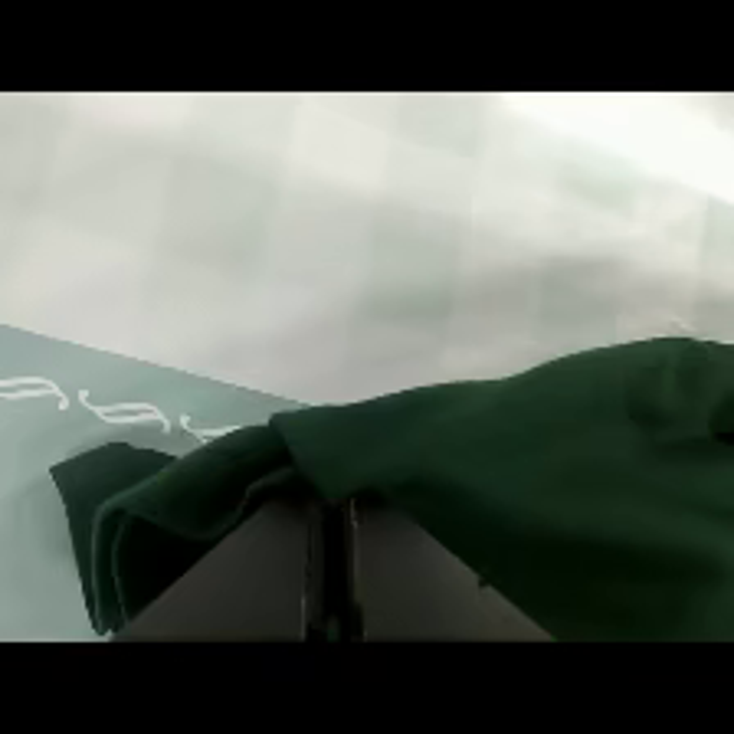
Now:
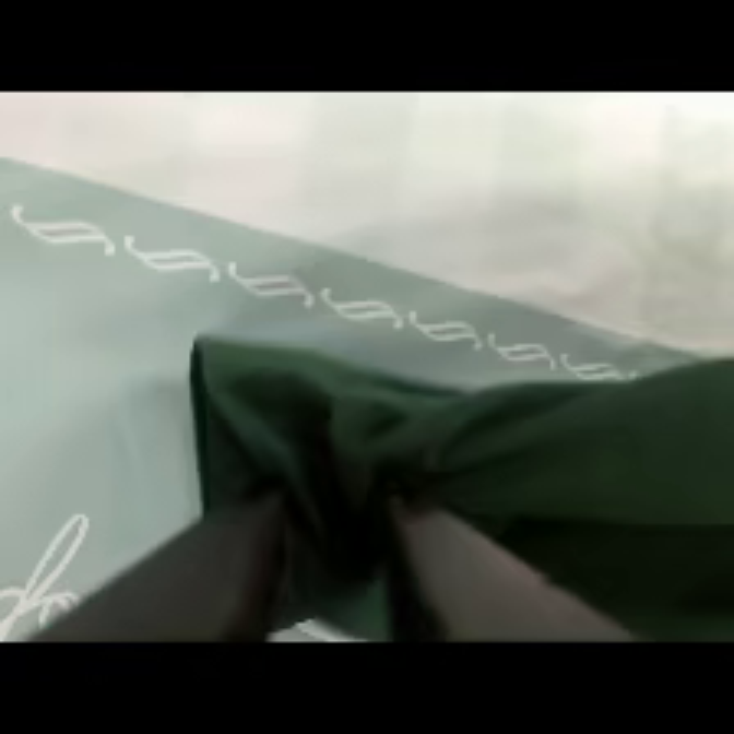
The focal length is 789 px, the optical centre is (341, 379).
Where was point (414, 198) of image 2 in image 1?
[456, 367]
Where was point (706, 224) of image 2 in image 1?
out of view
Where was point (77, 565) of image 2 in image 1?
out of view
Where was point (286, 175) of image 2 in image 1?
[335, 349]
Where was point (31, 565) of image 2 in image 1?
out of view
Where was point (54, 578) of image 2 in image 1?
out of view
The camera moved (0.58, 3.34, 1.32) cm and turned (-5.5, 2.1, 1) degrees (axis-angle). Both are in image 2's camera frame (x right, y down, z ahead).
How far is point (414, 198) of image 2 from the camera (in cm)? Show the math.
In image 1: (456, 367)
Lens distortion: small
Corrected for the turn = (456, 367) rotated by (5.5, -2.1, -1) degrees = (426, 289)
Shift in y = 289 - 198 = 91 px
Pixels from centre = 289 - 379 = -90 px
Depth = (focal length * move down - pixels from centre * move ahead) / shift = (789 * 3.34 - (-90) * 1.32) / 91 = (2635.26 - (-118.8)) / 91 = 2754.06 / 91 = 30.3 cm
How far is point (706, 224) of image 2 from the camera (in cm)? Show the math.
In image 1: out of view, so can't triangulate
Depth by eye ~ 35.1 cm
